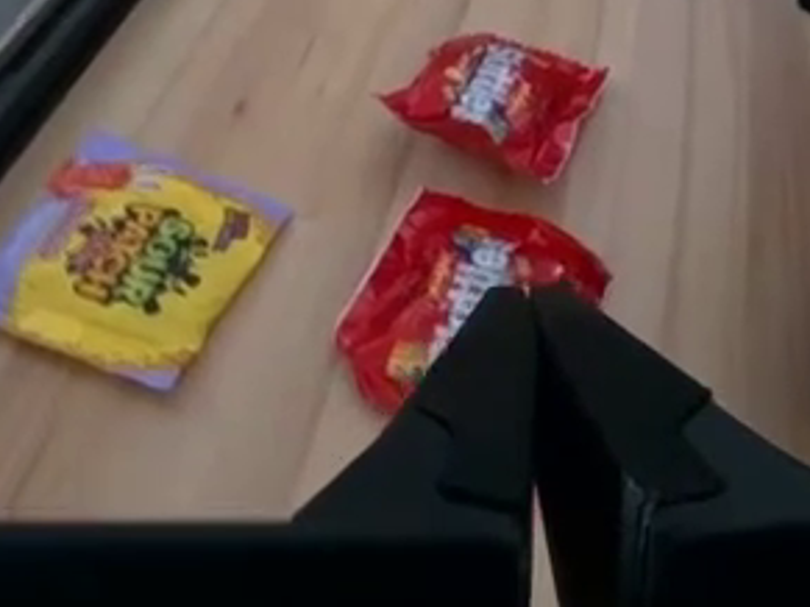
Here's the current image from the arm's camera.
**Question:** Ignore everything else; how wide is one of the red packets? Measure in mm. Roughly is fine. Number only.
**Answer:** 59

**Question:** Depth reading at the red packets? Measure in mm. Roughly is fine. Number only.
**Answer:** 307

